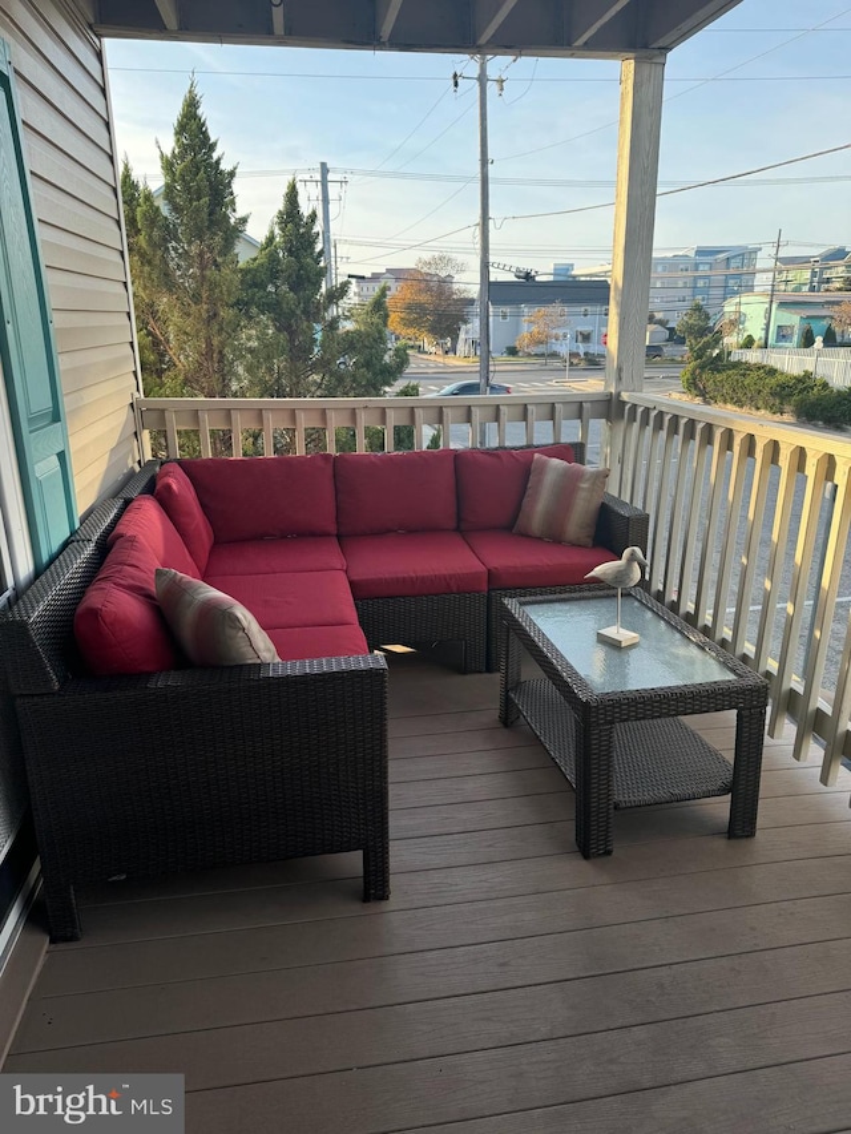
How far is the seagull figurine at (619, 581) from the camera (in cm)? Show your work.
Endpoints: (632, 546), (621, 649)
Real size ≈ 32.9 cm
Size in the image = √((632 - 621)² + (649 - 546)²) = 104 px
Focal length ≈ 750 px
Depth = focal length × real size / size in the image = 750 × 32.9 / 104 = 237.3 cm
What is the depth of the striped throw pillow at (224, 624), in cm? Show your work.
Endpoints: (156, 570), (279, 662)
Real size ≈ 36.9 cm
Size in the image = √((279 - 156)² + (662 - 570)²) = 154 px
Depth = focal length × real size / size in the image = 750 × 36.9 / 154 = 179.7 cm
